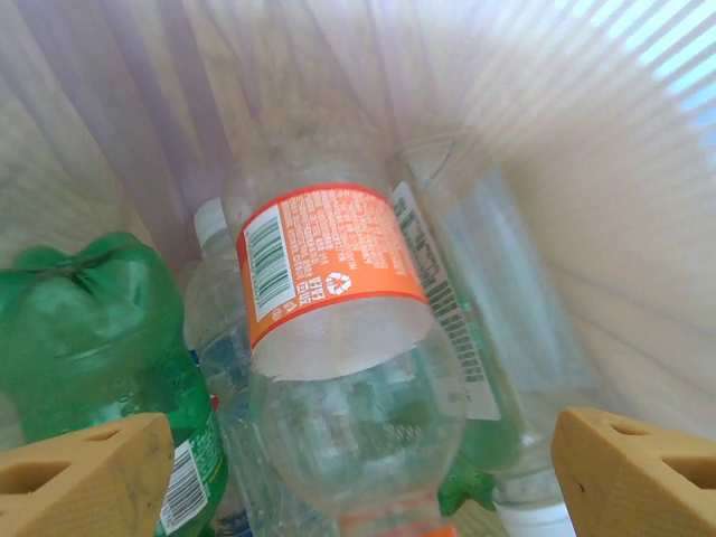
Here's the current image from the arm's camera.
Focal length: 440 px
If I put my fingers on the right side of the orange label at pixel (337, 291), from the camera's view, are they between the orange label at pixel (337, 291) and the green plastic bottle at pixel (91, 324)?
Options: no | yes
-> no
Sliding the green plastic bottle at pixel (91, 324) straight sideways out of the frame, which way is the longer trip, right or left?
Options: right | left
-> right
